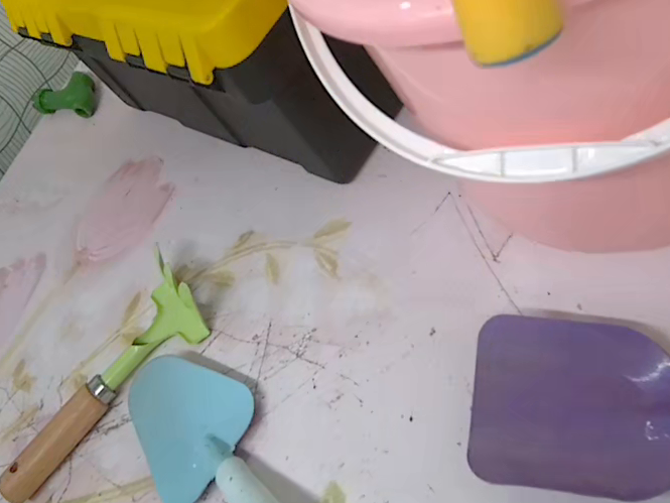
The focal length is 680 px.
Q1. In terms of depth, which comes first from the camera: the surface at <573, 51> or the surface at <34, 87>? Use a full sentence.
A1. Between the surface at <573, 51> and the surface at <34, 87>, the one that comes first in depth is the surface at <573, 51>.

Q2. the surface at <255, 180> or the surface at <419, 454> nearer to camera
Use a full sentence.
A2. Between the surface at <255, 180> and the surface at <419, 454>, the one closer to the camera is the surface at <419, 454>.

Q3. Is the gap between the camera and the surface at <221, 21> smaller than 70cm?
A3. Yep

